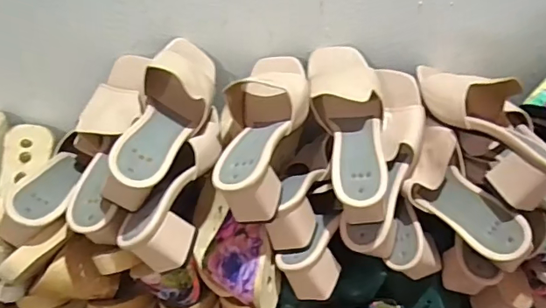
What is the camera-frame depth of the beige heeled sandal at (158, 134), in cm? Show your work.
Edges: (196, 45), (126, 209)
Actual span across the line of sight ≈ 20.1 cm
Apparent span = √((196 - 126)² + (209 - 45)²) = 178 px
Focal length ≈ 490 px
Distance = focal length · actual span / apparent span = 490 · 20.1 / 178 = 55.3 cm
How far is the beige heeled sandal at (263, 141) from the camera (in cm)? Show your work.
Edges: (273, 56), (248, 222)
Actual span across the line of sight ≈ 19.3 cm
Apparent span = √((273 - 248)² + (222 - 56)²) = 168 px
Distance = focal length · actual span / apparent span = 490 · 19.3 / 168 = 56.3 cm
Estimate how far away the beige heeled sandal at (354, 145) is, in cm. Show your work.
Edges: (341, 46), (357, 223)
Actual span across the line of sight ≈ 21.2 cm
Apparent span = √((357 - 341)² + (223 - 46)²) = 178 px
Distance = focal length · actual span / apparent span = 490 · 21.2 / 178 = 58.4 cm
